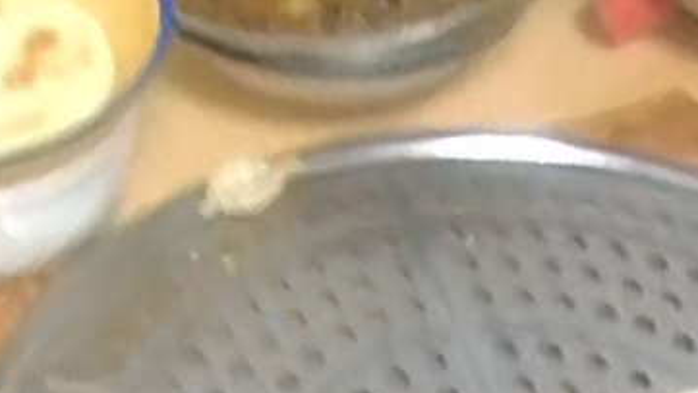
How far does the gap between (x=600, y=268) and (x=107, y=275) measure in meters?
0.208

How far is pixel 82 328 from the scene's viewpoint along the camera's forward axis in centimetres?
56.9

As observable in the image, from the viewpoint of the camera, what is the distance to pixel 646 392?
0.560m

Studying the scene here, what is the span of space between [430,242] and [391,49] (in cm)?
9.3

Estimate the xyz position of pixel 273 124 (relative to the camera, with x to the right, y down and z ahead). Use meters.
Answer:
(-0.038, -0.036, 0.713)

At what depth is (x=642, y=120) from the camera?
2.304 feet

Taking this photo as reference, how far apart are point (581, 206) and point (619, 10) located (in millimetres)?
176

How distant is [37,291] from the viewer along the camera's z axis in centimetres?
58.8

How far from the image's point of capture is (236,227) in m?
0.612

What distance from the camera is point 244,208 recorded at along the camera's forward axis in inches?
24.25

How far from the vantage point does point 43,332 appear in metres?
0.567

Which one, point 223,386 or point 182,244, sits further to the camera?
point 182,244

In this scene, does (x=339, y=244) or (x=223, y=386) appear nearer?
(x=223, y=386)

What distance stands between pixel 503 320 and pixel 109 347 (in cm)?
15.9

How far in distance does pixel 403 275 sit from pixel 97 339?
0.129 m

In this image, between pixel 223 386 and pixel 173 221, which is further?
pixel 173 221

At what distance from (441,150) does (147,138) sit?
155 mm

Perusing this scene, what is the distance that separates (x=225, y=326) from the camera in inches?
22.58

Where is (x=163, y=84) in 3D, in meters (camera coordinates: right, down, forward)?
(-0.094, -0.057, 0.718)

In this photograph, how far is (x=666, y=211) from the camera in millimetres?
638

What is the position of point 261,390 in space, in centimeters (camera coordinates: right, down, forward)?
(-3.4, 7.5, 55.0)
